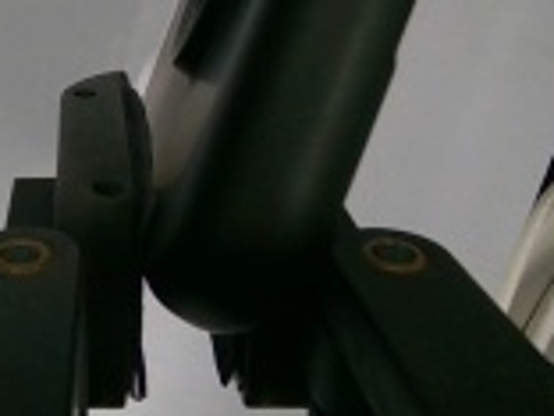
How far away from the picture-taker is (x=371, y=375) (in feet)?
0.235

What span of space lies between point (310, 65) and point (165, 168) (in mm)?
22

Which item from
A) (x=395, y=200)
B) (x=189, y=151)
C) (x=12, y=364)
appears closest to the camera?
(x=12, y=364)

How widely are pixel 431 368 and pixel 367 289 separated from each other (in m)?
0.012

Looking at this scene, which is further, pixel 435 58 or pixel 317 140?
pixel 435 58

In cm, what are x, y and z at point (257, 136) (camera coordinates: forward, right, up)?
(7.8, -0.2, 0.7)

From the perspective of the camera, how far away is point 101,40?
0.225m

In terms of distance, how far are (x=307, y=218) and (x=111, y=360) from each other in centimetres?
2.6

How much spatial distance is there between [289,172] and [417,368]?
2.2 cm

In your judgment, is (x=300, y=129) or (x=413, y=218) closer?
(x=300, y=129)

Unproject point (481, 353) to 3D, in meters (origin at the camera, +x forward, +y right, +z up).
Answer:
(0.070, 0.016, -0.012)

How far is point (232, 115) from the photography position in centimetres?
7.8

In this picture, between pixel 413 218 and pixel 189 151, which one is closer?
pixel 189 151

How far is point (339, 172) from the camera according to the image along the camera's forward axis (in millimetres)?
81

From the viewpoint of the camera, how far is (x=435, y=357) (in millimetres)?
69

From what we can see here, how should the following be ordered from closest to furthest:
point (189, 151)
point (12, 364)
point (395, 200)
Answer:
point (12, 364) < point (189, 151) < point (395, 200)

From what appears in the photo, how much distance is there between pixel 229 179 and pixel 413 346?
2.3 centimetres

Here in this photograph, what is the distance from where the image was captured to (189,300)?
8.3cm

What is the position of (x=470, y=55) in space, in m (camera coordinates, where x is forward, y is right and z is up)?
(0.266, 0.061, 0.050)

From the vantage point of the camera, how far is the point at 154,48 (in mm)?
231

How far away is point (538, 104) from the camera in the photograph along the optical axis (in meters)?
0.274

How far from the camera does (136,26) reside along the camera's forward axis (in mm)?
229

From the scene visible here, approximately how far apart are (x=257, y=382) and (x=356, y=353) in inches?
0.75
